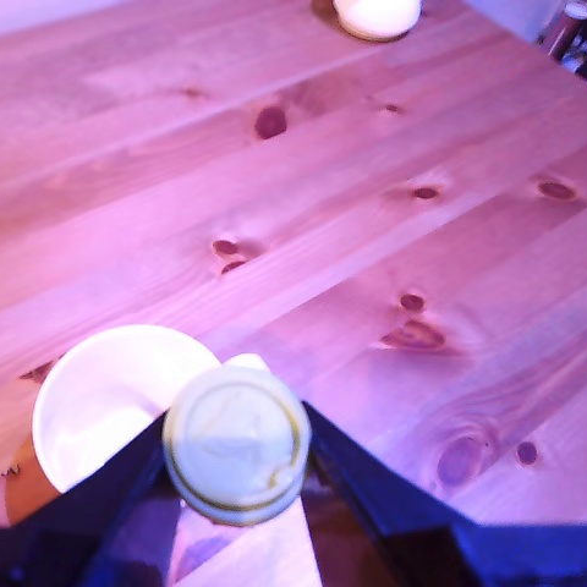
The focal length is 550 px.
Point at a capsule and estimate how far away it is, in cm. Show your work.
Pixel: (236, 443)
Edges: (182, 390), (294, 501)
Apparent size = √((294 − 182)² + (501 − 390)²) = 158 px
Actual size ≈ 3.0 cm
Distance from the camera = focal length × actual size ÷ apparent size = 550 × 3.0 ÷ 158 = 10.4 cm
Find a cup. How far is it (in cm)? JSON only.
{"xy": [114, 396], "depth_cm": 28.6}
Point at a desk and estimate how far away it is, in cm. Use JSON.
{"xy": [334, 219], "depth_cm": 40.3}
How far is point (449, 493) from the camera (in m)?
0.298
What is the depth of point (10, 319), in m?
0.338
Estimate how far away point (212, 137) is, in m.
0.443
